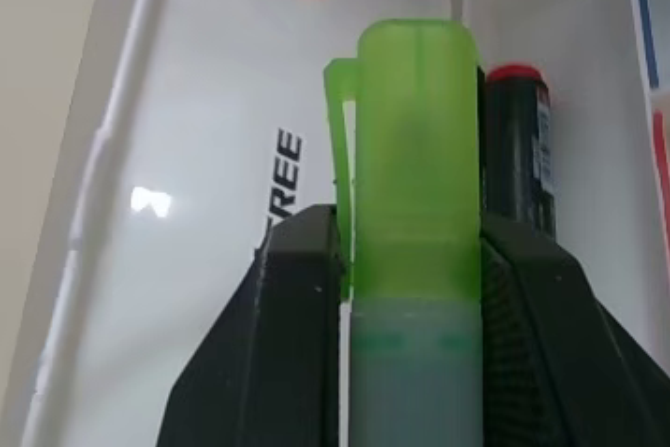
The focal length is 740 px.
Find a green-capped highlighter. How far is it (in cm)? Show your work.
Position in the image: (408, 195)
Endpoints: (353, 325), (480, 322)
Apparent span = sqrt((480 - 353)^2 + (325 - 322)^2) = 127 px
Actual span: about 1.5 cm
Depth = focal length * actual span / apparent span = 740 * 1.5 / 127 = 8.7 cm
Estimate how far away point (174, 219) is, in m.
0.17
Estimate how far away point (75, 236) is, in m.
0.16
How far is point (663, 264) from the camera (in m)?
0.17
